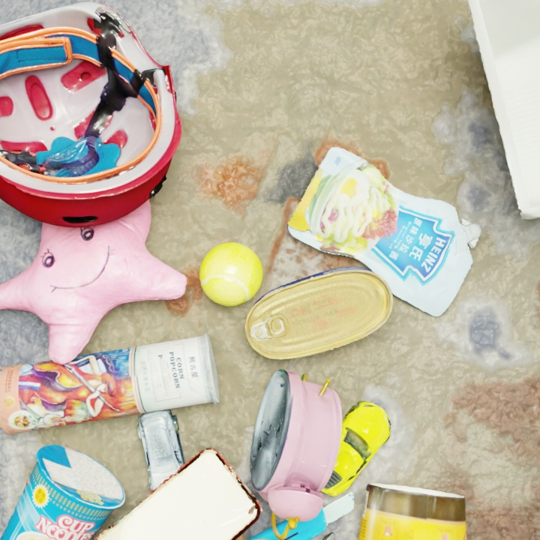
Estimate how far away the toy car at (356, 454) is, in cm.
70.1
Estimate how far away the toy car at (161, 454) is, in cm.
70.5
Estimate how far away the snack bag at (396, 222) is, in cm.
71.8
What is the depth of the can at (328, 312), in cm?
69.5
